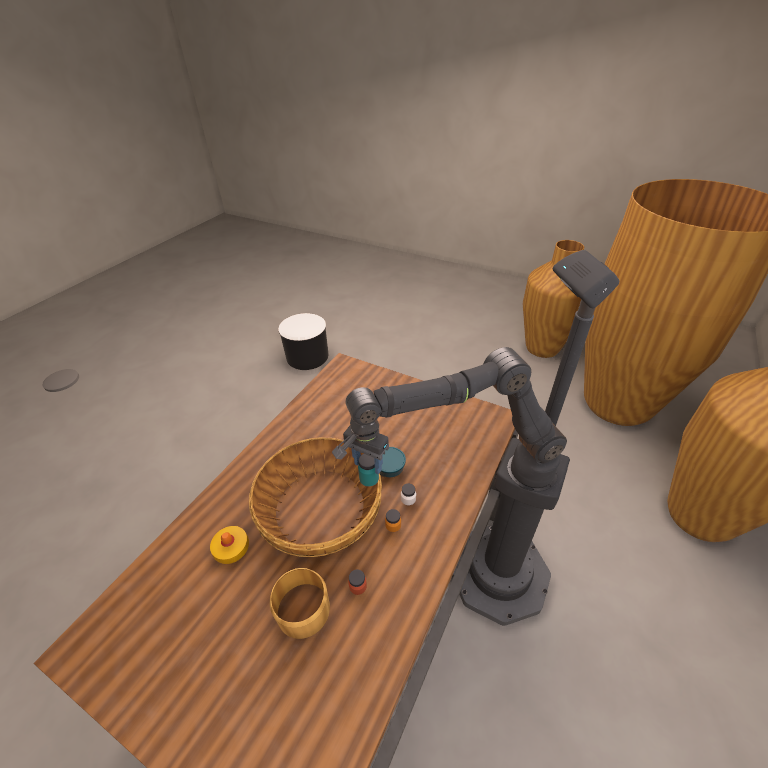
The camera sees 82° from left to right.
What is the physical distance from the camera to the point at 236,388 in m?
3.218

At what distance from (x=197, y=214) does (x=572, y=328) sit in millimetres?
5353

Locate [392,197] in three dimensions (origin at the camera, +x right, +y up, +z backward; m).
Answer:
(0.086, 1.893, -4.477)

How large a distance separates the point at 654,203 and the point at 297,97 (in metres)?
3.513

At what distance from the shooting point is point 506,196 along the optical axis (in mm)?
3935

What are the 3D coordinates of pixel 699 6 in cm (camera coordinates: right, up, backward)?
(193.9, 232.0, -271.0)

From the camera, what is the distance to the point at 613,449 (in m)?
2.715

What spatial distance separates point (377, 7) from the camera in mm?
3536

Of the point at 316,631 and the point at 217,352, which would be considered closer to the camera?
the point at 316,631

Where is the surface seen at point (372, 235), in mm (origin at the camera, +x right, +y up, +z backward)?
(-127, 1640, -4870)

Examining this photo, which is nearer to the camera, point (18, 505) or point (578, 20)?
point (18, 505)

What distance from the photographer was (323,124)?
4360 mm

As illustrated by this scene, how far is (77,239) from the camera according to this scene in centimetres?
432.1

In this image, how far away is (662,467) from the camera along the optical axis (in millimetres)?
2607

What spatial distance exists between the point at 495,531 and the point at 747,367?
2716 mm

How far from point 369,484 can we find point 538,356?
254.8 cm

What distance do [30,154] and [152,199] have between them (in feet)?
3.894

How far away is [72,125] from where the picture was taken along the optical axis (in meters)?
3.994

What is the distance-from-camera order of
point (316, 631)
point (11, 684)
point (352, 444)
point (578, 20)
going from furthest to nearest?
point (578, 20) > point (11, 684) > point (316, 631) > point (352, 444)

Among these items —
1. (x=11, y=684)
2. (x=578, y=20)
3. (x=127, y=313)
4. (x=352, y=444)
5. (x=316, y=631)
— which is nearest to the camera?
(x=352, y=444)

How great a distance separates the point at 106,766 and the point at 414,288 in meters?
3.721

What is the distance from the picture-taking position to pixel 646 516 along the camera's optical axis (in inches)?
93.41

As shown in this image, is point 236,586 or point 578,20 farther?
point 578,20
